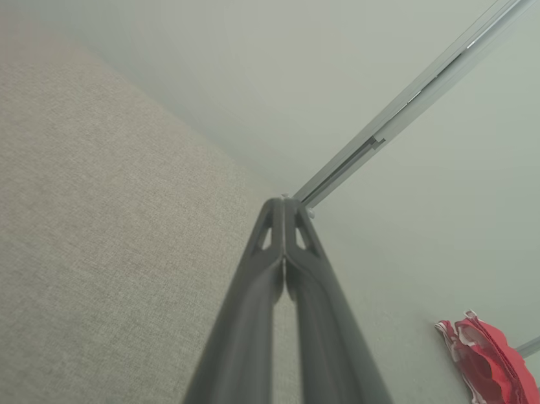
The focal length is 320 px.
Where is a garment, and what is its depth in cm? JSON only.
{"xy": [486, 362], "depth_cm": 44.1}
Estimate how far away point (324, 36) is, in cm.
63.8
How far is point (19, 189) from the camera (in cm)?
19.1
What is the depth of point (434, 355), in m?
0.45
